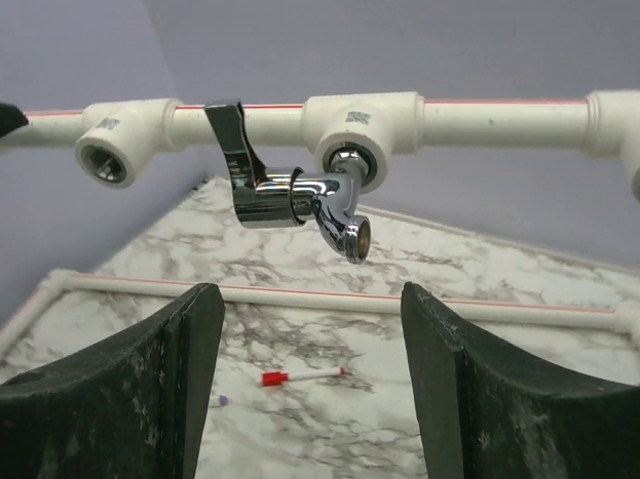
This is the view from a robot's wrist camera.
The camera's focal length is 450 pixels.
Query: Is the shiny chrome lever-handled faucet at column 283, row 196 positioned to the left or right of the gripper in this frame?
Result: Left, that's it.
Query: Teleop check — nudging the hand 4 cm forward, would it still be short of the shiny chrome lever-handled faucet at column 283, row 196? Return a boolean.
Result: True
